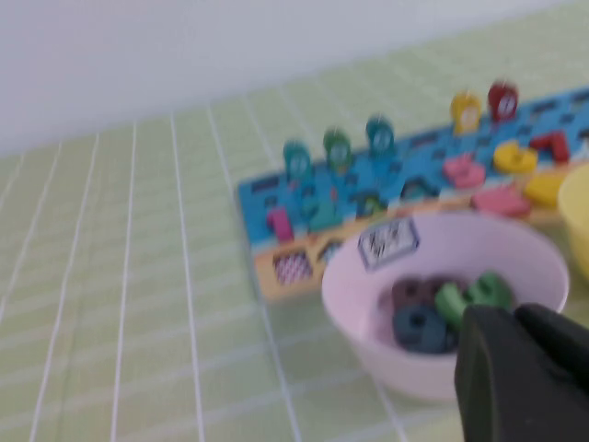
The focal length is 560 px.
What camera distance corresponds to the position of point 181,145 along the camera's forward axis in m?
0.618

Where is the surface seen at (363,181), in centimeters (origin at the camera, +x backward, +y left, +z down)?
(-46.5, -5.6, -3.7)

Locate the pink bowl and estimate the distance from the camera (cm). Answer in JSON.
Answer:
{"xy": [368, 318], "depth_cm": 32.6}

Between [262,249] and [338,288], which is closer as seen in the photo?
[338,288]

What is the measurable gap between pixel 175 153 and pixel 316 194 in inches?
8.29

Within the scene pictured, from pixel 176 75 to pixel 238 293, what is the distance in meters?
0.411

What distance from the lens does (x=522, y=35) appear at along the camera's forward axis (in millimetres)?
671

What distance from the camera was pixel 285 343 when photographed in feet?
1.086

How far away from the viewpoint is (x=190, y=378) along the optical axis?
1.065 ft

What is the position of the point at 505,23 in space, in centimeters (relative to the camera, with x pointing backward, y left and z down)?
(-71.7, -26.6, -25.8)

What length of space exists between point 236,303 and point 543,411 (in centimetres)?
31.0

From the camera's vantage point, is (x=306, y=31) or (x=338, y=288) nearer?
(x=338, y=288)

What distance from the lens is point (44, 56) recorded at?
0.663 metres

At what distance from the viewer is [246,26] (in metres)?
0.685

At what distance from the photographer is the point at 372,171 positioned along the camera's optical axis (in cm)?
47.7

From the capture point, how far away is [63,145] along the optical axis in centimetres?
69.9

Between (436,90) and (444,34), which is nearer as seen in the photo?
(436,90)

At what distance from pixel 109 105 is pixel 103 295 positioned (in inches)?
14.42
